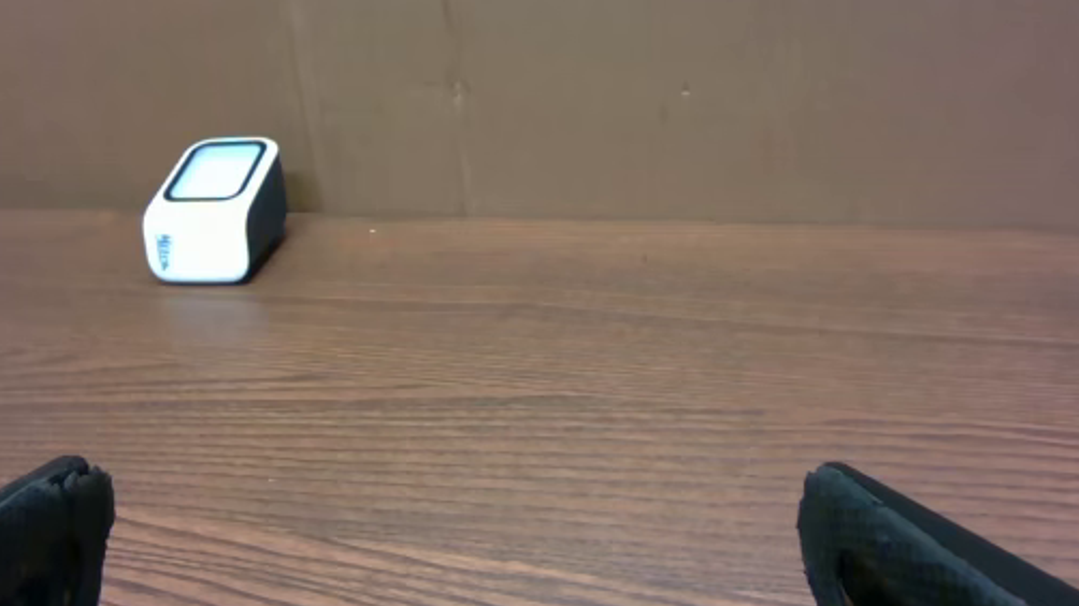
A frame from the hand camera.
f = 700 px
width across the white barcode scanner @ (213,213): 11.1 centimeters
